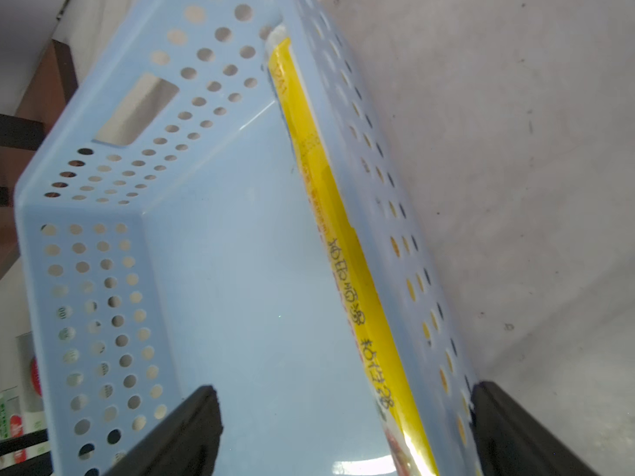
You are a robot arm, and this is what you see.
Question: Of the spot at pixel (110, 7) and the spot at pixel (467, 395), which lies nearer to the camera?
Answer: The spot at pixel (467, 395)

Question: Not the pixel distance, the real one: how far is the spot at pixel (526, 362) from the spot at pixel (147, 147), in centimetres?
Answer: 25.7 centimetres

Question: Depth to the spot at pixel (442, 31), please. Use centimetres.
Answer: 13.7 centimetres

Question: What distance separates the spot at pixel (526, 362) from the camera, in centimetres?
Answer: 12.3 centimetres

Question: Distance between the spot at pixel (329, 377) and the spot at pixel (442, 31) please
Use centimetres.
Answer: 18.7 centimetres

Question: From the camera's point of view, is the spot at pixel (329, 377) or the spot at pixel (169, 339) farther away?
Answer: The spot at pixel (169, 339)

Question: Camera distance of the spot at pixel (147, 147), in centimetres?
Answer: 21.6 centimetres

